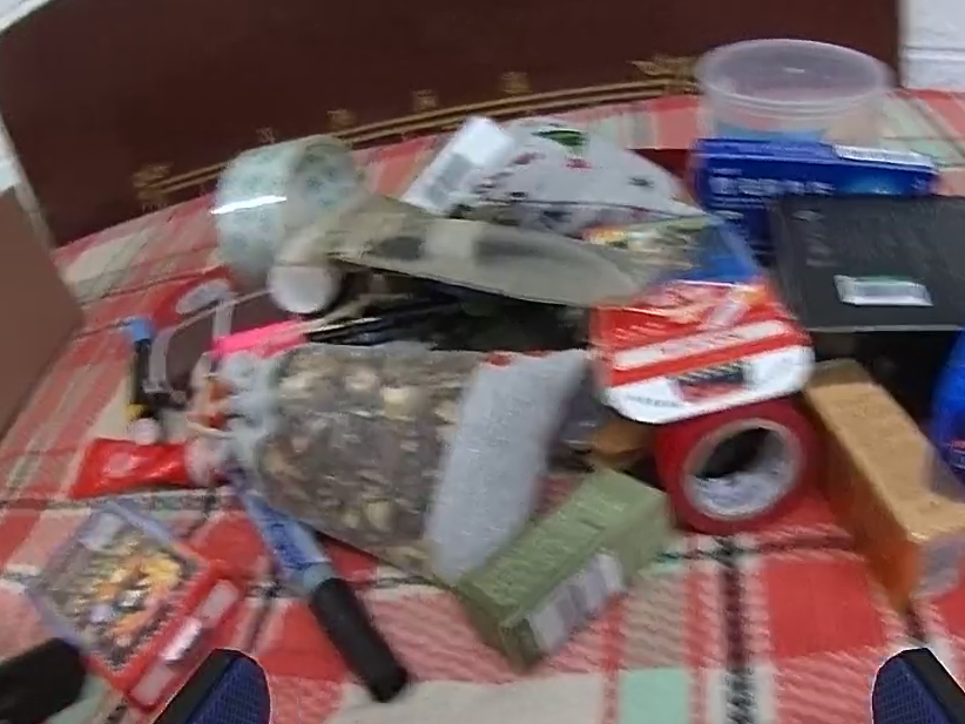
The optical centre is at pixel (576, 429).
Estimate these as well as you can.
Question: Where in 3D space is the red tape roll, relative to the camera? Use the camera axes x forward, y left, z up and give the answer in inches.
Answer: [8.6, -2.0, -0.3]

